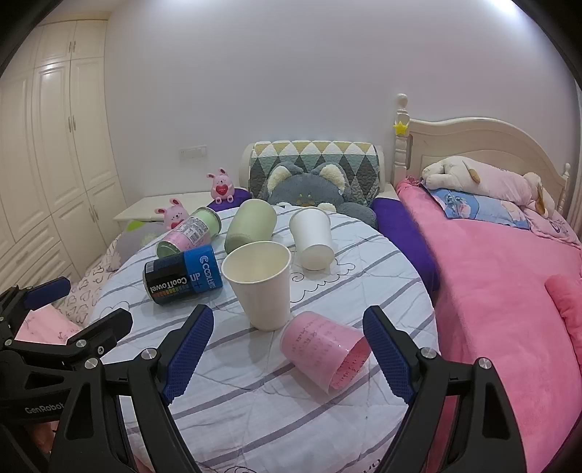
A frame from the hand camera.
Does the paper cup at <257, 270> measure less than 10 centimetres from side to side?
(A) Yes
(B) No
(A)

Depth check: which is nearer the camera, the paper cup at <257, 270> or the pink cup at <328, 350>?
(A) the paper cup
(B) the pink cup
(B)

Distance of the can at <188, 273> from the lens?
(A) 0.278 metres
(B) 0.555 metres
(A)

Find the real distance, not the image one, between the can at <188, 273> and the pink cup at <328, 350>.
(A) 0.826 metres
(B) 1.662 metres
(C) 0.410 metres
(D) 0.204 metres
(D)

